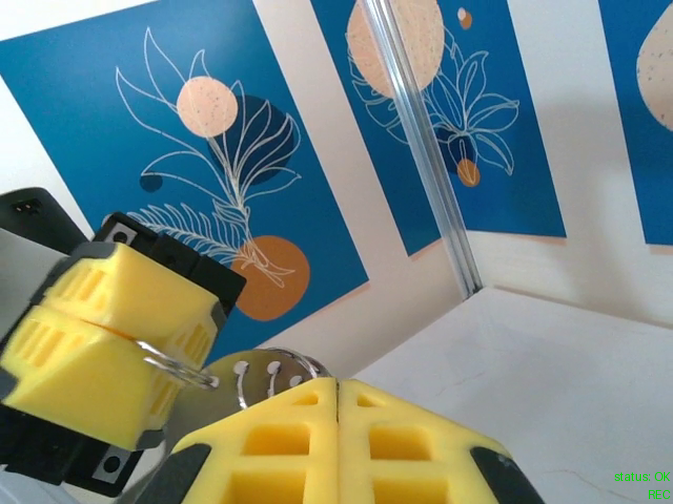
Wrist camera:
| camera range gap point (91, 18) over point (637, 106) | 118 mm |
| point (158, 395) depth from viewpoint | 107 mm |
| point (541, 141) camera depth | 660 mm |
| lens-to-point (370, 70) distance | 834 mm |
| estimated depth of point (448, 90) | 779 mm |
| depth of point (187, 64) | 698 mm |
